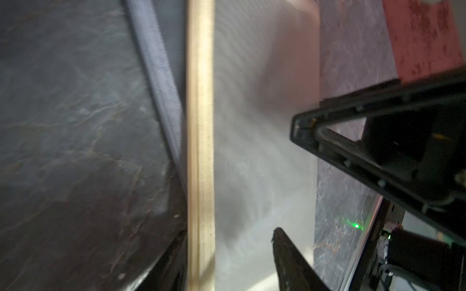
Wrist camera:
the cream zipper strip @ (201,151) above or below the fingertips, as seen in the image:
above
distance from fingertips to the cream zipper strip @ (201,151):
0.050 m
